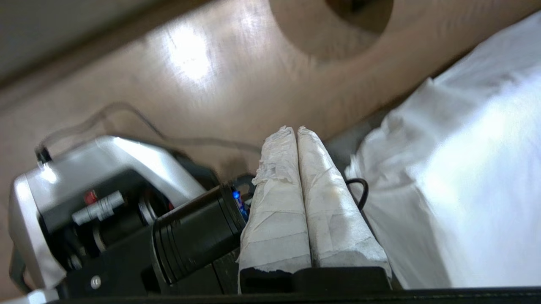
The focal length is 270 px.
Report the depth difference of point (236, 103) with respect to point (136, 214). 11.7 in
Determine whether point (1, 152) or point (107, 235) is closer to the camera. Point (107, 235)
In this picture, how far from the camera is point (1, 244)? 36.0 in
